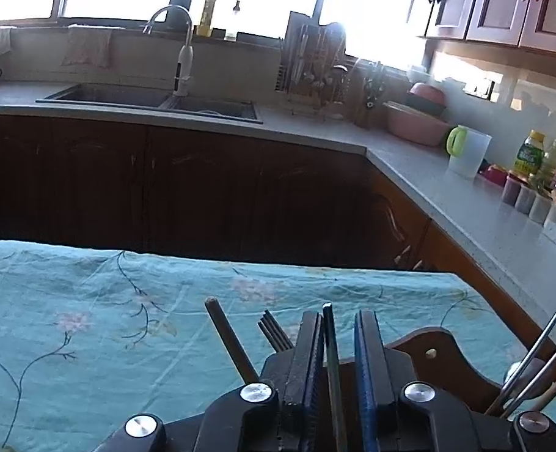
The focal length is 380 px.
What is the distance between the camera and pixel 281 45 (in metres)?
1.530

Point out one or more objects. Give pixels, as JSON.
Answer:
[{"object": "dark round-tipped stick", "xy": [230, 344]}, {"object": "thin dark flat utensil handle", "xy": [335, 405]}]

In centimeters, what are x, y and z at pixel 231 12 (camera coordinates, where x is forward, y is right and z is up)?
(150.5, -24.1, 95.4)

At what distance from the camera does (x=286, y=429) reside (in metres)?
0.074

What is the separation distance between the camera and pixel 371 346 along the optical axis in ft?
0.319

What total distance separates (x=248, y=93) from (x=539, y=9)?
1189mm

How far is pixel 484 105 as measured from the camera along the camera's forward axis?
1.376 m

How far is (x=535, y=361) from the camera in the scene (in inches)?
7.63

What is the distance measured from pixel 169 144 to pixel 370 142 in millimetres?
695

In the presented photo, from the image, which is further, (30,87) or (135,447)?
(30,87)

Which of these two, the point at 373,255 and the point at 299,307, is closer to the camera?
the point at 299,307

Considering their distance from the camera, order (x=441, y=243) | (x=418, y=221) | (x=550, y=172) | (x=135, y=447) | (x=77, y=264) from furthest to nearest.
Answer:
(x=550, y=172) > (x=418, y=221) > (x=441, y=243) > (x=77, y=264) > (x=135, y=447)

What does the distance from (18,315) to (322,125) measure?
1.233 meters

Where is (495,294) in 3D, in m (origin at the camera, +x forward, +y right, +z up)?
(0.583, 0.383, -0.124)

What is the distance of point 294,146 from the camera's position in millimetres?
1193

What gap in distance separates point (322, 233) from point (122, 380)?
107.4cm

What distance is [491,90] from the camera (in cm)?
133.7

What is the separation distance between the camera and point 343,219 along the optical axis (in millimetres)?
1327
